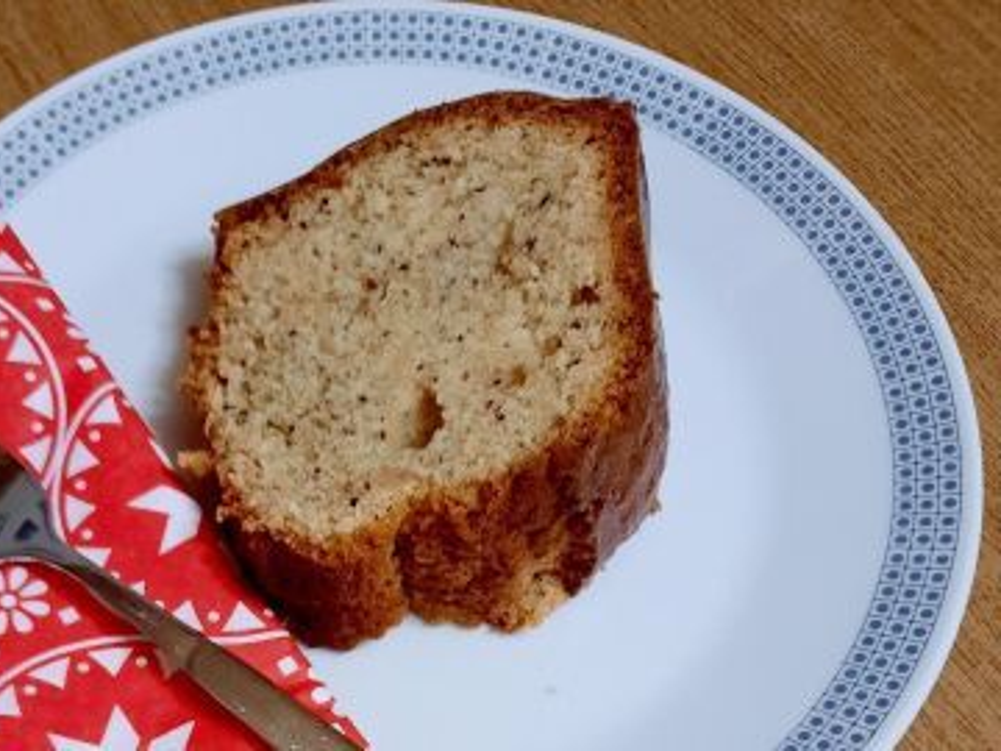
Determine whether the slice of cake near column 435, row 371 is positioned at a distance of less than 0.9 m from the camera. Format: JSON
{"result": true}
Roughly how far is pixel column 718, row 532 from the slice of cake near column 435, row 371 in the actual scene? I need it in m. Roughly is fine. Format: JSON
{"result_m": 0.05}
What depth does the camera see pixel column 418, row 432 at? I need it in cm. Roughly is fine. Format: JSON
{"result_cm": 40}
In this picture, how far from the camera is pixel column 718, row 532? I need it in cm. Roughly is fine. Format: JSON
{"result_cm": 40}
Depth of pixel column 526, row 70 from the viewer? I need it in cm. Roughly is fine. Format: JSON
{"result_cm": 45}
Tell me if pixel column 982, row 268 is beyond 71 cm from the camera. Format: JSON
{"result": false}
